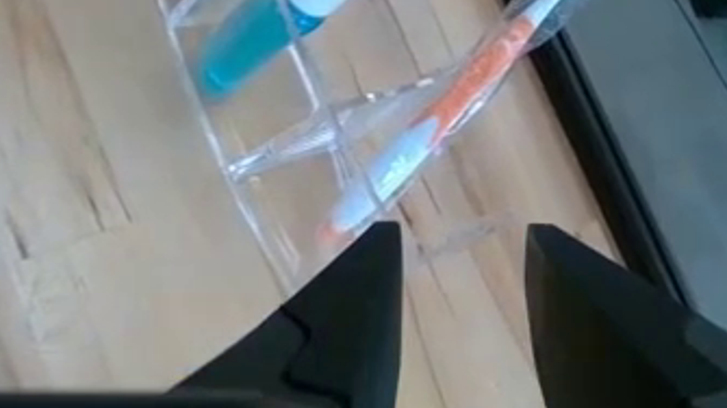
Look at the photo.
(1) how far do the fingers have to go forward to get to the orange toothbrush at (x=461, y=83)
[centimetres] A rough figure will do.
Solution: 15 cm
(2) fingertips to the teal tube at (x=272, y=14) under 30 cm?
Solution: yes
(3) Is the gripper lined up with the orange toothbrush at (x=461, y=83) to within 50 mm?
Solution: yes
